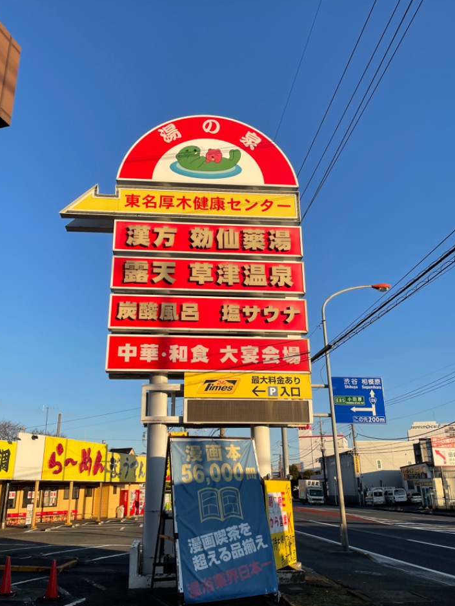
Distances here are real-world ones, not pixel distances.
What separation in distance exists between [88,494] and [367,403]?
2979 centimetres

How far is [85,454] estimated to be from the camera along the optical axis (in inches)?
1463

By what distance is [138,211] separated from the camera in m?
14.0

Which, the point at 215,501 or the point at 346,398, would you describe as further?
the point at 346,398

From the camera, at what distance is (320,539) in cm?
2356

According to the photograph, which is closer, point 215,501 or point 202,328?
point 215,501

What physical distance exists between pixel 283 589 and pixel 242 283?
7453 mm

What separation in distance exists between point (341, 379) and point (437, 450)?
38.5m

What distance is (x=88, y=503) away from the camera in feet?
135

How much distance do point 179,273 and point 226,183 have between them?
10.6ft

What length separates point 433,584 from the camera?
12.0 metres

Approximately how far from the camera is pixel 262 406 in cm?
1267

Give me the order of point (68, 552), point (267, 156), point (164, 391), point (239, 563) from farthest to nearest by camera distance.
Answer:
point (68, 552), point (267, 156), point (164, 391), point (239, 563)

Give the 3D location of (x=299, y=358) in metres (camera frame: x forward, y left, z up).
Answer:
(13.37, -1.93, -1.49)

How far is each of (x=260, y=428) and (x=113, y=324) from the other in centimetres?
470

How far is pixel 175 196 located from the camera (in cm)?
1437

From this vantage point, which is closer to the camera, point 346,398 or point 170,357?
point 170,357

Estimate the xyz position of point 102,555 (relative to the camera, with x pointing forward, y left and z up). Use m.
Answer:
(17.52, 4.47, -9.03)

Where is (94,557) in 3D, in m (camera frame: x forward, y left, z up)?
(17.06, 4.63, -8.85)

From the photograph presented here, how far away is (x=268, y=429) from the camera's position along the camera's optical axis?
12997mm

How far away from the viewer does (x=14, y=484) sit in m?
33.0

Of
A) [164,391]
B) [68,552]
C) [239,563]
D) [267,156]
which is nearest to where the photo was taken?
[239,563]

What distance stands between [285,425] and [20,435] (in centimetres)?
2427
